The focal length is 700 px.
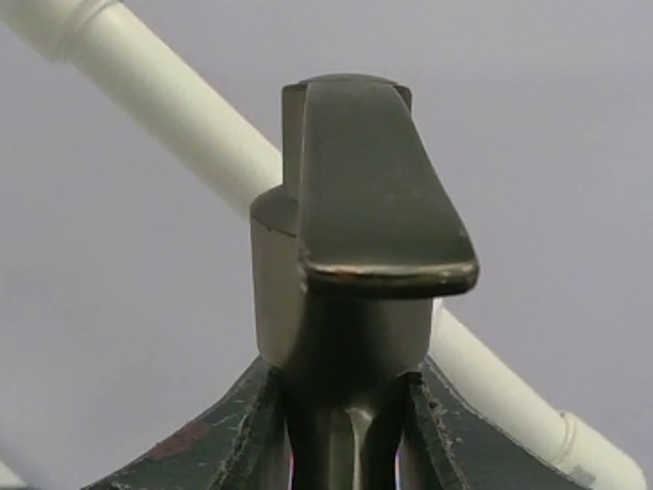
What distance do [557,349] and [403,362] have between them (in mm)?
486

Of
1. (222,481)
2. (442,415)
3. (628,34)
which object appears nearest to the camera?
(222,481)

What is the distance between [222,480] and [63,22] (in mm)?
176

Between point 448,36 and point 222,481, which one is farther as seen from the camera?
point 448,36

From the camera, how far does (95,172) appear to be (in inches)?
24.52

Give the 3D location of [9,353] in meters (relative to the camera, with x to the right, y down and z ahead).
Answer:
(-0.284, 0.098, 0.642)

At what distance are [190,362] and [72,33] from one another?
0.437 metres

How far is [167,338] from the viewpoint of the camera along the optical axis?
2.035 ft

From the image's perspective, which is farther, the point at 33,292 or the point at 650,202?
the point at 33,292

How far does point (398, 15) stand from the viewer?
22.56 inches

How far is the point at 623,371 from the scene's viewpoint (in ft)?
1.817

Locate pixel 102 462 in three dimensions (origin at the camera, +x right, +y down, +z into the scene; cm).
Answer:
(-20.0, 19.5, 63.2)

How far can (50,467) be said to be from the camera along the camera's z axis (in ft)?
2.089

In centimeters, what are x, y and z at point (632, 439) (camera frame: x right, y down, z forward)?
(25.1, 15.9, 55.4)

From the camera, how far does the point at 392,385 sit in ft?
0.378

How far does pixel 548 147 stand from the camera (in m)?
0.557

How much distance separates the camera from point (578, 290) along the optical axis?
558 millimetres

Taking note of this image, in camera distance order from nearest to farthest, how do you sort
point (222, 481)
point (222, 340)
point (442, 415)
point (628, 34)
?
point (222, 481) → point (442, 415) → point (628, 34) → point (222, 340)

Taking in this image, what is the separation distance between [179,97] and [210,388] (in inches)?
17.04

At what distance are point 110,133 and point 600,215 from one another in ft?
1.370

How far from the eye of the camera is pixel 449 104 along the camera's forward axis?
0.569 m

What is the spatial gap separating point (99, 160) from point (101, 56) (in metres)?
0.421
